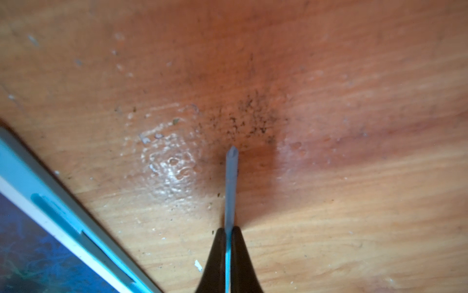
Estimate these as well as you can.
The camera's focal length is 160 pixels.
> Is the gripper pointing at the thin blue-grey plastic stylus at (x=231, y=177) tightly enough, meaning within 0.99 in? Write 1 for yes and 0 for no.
0
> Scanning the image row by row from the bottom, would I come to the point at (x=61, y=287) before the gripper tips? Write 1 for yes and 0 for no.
1
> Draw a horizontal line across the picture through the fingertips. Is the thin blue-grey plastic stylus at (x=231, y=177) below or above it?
above
